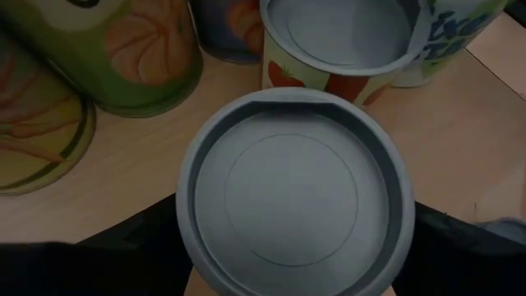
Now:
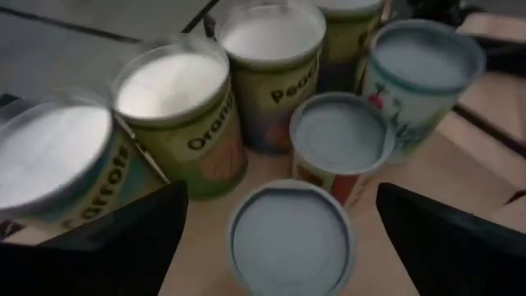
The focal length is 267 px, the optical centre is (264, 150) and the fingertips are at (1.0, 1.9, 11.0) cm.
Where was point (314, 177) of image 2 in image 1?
[294, 80]
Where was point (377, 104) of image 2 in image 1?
out of view
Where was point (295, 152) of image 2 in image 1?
[266, 39]
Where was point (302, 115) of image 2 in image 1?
out of view
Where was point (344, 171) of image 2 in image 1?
[345, 70]
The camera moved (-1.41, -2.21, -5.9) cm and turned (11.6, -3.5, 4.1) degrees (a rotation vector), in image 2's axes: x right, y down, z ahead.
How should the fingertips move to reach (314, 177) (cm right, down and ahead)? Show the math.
In image 1: (294, 80)
Lens distortion: small
Without the rotation = (294, 80) rotated by (-11.6, 3.5, -4.1) degrees = (306, 133)
Parallax in y = 133 - 177 = -44 px
Pixels from centre = 133 - 150 = -17 px
Depth = (focal length * move down - pixels from centre * move ahead) / parallax = (267 * (-2.21) - (-17) * (-5.9)) / (-44) = (-590.07 - 100.3) / (-44) = -690.37 / (-44) = 15.7 cm
Right of the camera = (x - centre x) * depth / focal length = (314 - 264) * 15.7 / 267 = 2.9 cm
Down from the camera = (y - centre y) * depth / focal length = (177 - 150) * 15.7 / 267 = 1.6 cm
Offset = (right, down, depth) - fingertips = (2.9, 1.6, 15.7) - (1.0, 1.9, 11.0) = (1.9, -0.3, 4.7) cm
If I closed now, would that point be between the fingertips? no
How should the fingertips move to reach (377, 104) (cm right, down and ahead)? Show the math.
In image 1: out of view, so can't triangulate
Depth ~ 17.3 cm
Right of the camera = (x - centre x) * depth / focal length = (377 - 264) * 17.3 / 267 = 7.3 cm
Down from the camera = (y - centre y) * depth / focal length = (104 - 150) * 17.3 / 267 = -3.0 cm
Offset = (right, down, depth) - fingertips = (7.3, -3.0, 17.3) - (1.0, 1.9, 11.0) = (6.3, -4.9, 6.3) cm
If I closed now, would that point be between the fingertips? no
